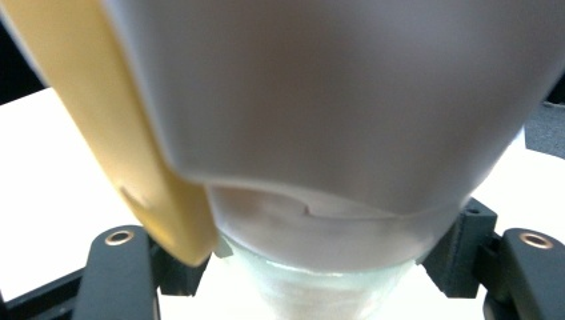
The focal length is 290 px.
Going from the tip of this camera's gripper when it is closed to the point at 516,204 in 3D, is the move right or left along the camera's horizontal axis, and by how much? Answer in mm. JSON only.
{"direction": "right", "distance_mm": 279}

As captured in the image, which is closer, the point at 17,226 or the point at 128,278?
the point at 128,278

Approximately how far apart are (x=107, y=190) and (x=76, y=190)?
0.116ft

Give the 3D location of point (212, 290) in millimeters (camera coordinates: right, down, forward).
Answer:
(-62, 116, 257)

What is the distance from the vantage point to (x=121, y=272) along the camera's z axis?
0.060m

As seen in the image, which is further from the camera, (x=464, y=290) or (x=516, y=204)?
(x=516, y=204)

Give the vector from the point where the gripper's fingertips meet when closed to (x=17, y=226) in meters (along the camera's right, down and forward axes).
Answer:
(-0.282, 0.062, 0.185)

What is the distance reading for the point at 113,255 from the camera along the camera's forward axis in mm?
64

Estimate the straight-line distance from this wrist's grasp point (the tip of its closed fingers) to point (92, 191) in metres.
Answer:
0.326

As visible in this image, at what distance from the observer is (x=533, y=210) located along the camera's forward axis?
13.63 inches

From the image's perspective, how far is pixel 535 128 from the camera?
162.4 centimetres

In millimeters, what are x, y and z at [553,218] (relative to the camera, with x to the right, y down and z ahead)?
(319, 68, 338)

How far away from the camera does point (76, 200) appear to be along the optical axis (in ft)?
1.076

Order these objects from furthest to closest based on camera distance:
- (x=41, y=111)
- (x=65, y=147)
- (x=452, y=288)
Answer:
(x=41, y=111), (x=65, y=147), (x=452, y=288)

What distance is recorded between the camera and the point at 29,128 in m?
0.436

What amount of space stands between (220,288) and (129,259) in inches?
8.58

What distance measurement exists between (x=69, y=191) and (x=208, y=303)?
0.735ft

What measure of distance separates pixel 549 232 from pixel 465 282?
34.8 cm

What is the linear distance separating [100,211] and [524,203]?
0.501m

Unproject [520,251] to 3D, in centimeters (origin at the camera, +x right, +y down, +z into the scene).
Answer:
(5.4, 2.1, 6.5)

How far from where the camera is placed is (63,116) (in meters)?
0.464

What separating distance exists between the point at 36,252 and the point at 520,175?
1.901ft

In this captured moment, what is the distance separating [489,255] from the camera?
7.2 centimetres

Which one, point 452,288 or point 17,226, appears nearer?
point 452,288

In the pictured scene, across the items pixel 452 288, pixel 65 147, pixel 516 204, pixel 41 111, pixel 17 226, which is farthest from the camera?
pixel 41 111

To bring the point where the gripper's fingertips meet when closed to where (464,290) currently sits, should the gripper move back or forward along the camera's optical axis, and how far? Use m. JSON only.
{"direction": "back", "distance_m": 0.032}

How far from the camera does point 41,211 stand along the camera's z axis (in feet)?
1.028
